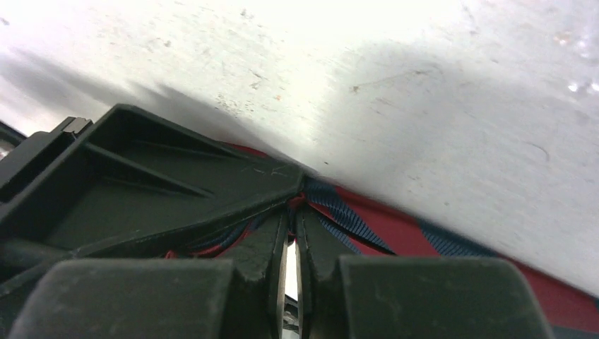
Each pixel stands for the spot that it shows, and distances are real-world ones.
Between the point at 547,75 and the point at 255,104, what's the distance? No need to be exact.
Around 8 cm.
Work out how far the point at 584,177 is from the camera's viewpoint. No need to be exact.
Around 7 cm.
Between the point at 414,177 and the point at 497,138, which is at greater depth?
The point at 414,177.
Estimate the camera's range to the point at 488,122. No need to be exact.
Around 7 cm.
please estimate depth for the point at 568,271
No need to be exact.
Around 10 cm.
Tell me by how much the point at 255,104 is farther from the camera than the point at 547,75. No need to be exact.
Around 5 cm.
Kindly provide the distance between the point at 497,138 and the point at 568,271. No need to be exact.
Around 6 cm.
